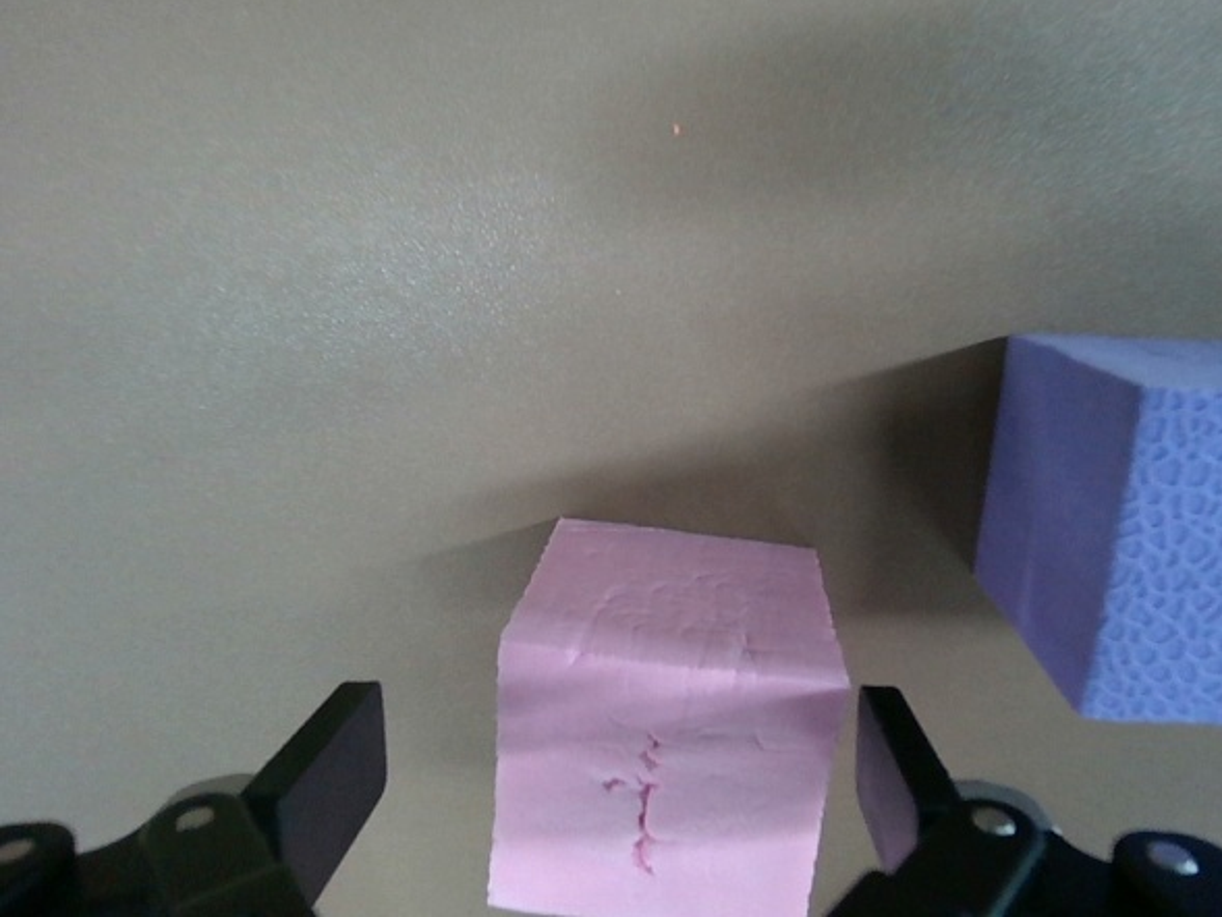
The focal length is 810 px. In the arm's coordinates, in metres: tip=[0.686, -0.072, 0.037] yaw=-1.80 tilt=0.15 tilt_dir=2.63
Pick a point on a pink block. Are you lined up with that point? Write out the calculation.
Pink block: pixel (664, 723)
Going straight down, the gripper lands at: (620, 731)
Gap right in the picture ≈ 0.010 m
Gap up in the picture ≈ 0.013 m
Picture right, in the arm's axes = (cos(yaw), sin(yaw)) = (cos(-1.80), sin(-1.80)) = (-0.227, -0.974)
Picture up, in the arm's axes = (-sin(yaw), cos(yaw)) = (0.974, -0.227)
Move = gap right × picture right + gap up × picture up = 0.010 × (-0.227, -0.974) + 0.013 × (0.974, -0.227) = (0.010, -0.013) m
Target = tip + move = (0.686, -0.072) + (0.010, -0.013) = (0.696, -0.085) m
Distance to move = √(0.010² + (-0.013)²) = 0.016 m
Lined up (within 0.02 m)? 0.016 < 0.02, so yes
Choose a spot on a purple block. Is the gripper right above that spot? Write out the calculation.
Purple block: pixel (1160, 523)
Going straight down, the gripper lands at: (620, 731)
Gap right in the picture ≈ 0.092 m
Gap up in the picture ≈ 0.051 m
Picture right, in the arm's axes = (cos(yaw), sin(yaw)) = (cos(-1.80), sin(-1.80)) = (-0.227, -0.974)
Picture up, in the arm's axes = (-sin(yaw), cos(yaw)) = (0.974, -0.227)
Move = gap right × picture right + gap up × picture up = 0.092 × (-0.227, -0.974) + 0.051 × (0.974, -0.227) = (0.029, -0.101) m
Target = tip + move = (0.686, -0.072) + (0.029, -0.101) = (0.715, -0.173) m
Distance to move = √(0.029² + (-0.101)²) = 0.105 m
Lined up (within 0.02 m)? 0.105 ≥ 0.02, so no
